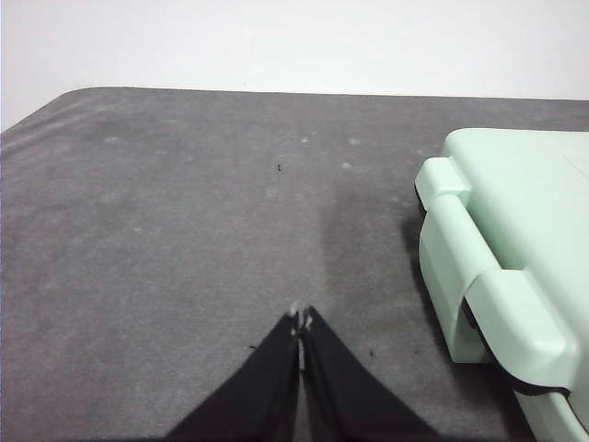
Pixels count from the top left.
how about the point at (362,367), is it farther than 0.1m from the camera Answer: Nope
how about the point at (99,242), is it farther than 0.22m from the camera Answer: Yep
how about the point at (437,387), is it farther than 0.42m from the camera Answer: Nope
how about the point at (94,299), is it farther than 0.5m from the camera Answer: Nope
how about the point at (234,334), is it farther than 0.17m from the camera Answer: Yep
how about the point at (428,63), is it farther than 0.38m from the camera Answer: Yep
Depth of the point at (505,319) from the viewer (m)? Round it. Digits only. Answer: 0.18
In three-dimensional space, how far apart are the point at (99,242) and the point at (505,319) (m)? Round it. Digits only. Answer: 0.30
